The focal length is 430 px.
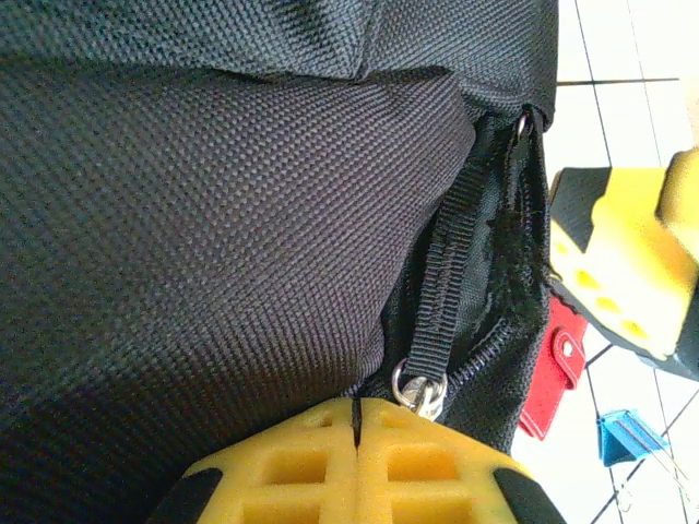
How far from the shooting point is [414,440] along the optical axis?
72 mm

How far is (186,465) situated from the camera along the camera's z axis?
7.1cm

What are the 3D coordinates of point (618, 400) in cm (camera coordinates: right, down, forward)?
(20.8, 10.4, 32.8)

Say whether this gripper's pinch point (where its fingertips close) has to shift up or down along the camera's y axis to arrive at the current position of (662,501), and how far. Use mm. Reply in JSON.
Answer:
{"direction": "down", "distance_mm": 161}

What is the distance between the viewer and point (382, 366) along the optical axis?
0.102m

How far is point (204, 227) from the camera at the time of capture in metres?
0.068

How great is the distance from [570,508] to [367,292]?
28.6 centimetres

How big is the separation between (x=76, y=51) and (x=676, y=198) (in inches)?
4.02

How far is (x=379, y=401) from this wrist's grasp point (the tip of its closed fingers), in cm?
0.9

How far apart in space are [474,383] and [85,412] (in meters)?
0.083

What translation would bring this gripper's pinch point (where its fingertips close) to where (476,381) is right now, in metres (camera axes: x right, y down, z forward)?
(0.031, -0.005, 0.014)

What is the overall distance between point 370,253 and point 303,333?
0.021 m

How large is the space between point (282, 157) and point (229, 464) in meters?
0.050

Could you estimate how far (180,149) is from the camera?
0.066m

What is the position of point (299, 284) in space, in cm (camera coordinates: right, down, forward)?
(-0.9, 0.4, 7.8)

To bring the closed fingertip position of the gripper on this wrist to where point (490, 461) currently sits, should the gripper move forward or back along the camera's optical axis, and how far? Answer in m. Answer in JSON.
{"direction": "back", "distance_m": 0.028}

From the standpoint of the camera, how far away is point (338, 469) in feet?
0.211

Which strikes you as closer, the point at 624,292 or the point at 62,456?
the point at 62,456

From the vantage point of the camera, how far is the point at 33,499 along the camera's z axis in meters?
0.061

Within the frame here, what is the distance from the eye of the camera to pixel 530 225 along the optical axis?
0.110 metres

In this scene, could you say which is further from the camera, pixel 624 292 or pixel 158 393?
pixel 624 292

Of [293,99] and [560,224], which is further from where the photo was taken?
[560,224]

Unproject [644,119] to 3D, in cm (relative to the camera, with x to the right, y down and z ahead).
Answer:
(27.6, -13.4, 39.6)

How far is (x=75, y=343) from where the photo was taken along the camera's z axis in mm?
61
